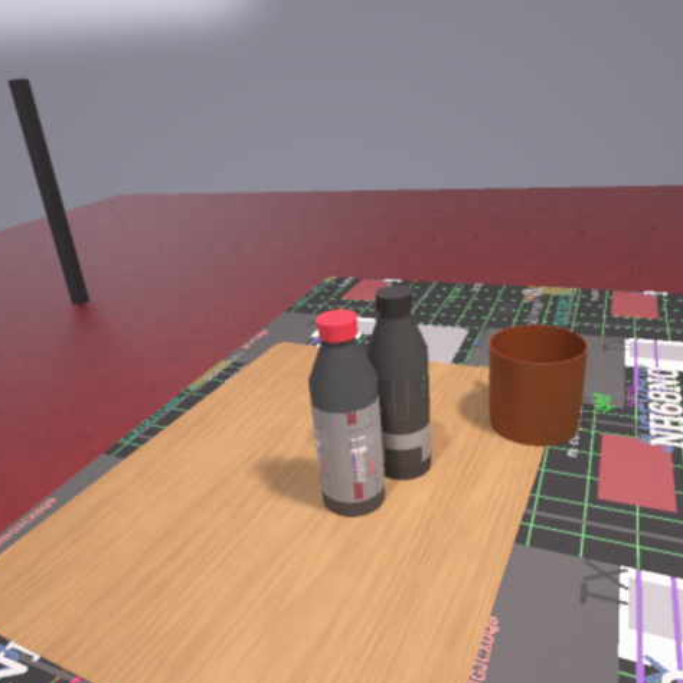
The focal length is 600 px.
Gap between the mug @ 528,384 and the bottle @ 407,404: 0.073 meters
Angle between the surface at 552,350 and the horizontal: 90°
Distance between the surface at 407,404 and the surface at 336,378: 0.082 meters
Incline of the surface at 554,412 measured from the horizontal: 89°
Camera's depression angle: 24°
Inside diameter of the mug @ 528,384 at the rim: 0.084 meters
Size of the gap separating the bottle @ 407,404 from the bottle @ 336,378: 0.010 meters
